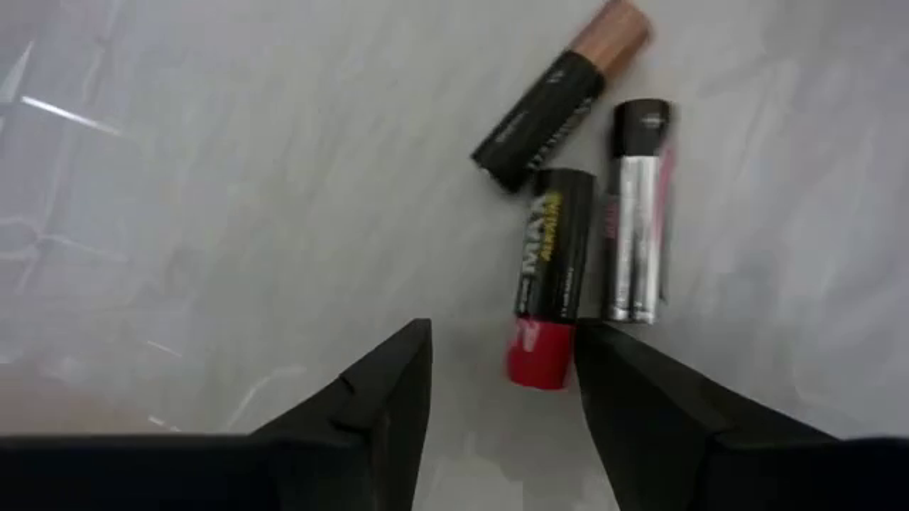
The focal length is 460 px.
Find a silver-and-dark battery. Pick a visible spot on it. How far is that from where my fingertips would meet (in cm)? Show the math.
Where the fingertips would meet: at (500, 340), depth ≈ 11.0 cm
Silver-and-dark battery: at (639, 182), depth ≈ 9.8 cm
Forward = object depth - fingertip depth = 9.8 - 11.0 = -1.2 cm
Right of the fingertips ≈ 2.9 cm
Down from the fingertips ≈ -3.6 cm
Total distance = √(forward² + right² + down²) = √((-1.2)² + 2.9² + (-3.6)²) = 4.8 cm
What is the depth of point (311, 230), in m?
0.120
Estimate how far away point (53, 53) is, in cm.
13.3
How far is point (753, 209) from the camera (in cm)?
10.5
